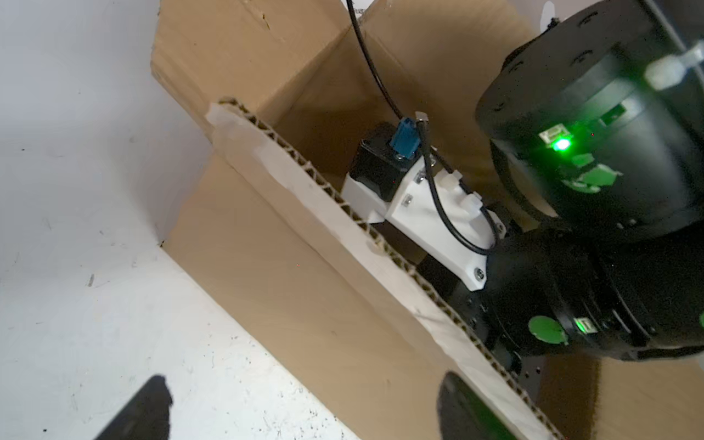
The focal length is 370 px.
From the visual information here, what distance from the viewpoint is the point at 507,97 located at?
5.92 inches

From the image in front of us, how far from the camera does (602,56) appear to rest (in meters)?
0.117

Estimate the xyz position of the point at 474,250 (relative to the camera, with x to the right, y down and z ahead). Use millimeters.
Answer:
(63, 14, 209)

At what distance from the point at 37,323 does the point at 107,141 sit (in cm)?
12.9

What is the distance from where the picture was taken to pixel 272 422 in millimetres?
289

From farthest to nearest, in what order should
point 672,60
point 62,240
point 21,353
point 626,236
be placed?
1. point 62,240
2. point 21,353
3. point 626,236
4. point 672,60

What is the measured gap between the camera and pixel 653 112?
0.382 feet

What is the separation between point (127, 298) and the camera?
0.822ft

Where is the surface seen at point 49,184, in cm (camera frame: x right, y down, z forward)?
(-21.8, -2.3, 23.7)

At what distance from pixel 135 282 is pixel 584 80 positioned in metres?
0.278

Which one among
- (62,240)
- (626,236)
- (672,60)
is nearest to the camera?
(672,60)

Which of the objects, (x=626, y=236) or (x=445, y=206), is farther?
(x=445, y=206)

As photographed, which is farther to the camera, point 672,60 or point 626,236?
point 626,236

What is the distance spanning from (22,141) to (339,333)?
10.08 inches

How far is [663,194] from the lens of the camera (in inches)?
5.06

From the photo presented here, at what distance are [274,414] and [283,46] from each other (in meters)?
0.248

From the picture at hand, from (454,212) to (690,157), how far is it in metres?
0.104

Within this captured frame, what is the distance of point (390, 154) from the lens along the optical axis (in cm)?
20.3

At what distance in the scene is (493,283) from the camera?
20.5 centimetres

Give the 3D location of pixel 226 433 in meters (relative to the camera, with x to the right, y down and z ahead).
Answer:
(-0.091, 0.140, 0.268)

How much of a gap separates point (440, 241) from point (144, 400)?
156mm

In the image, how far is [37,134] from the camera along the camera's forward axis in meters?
0.239
